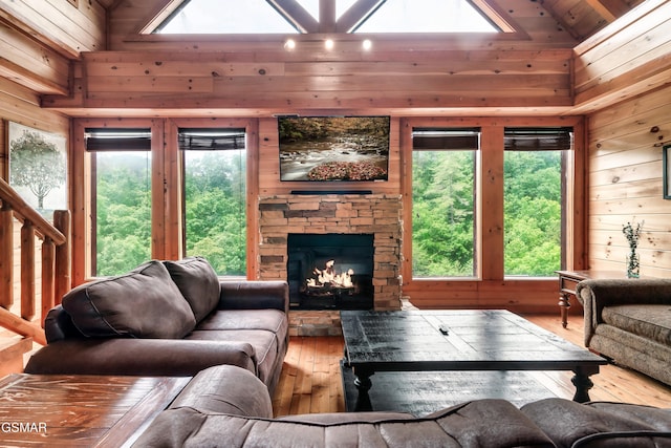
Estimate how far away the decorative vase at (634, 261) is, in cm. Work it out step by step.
Edge pixels: (634, 248), (633, 278)
Physical size ~ 27.3 cm
Apparent size = sqrt((634 - 633)**2 + (278 - 248)**2) = 30 px
Focal length ~ 370 px
Distance from the camera = focal length * physical size / apparent size = 370 * 27.3 / 30 = 336.7 cm
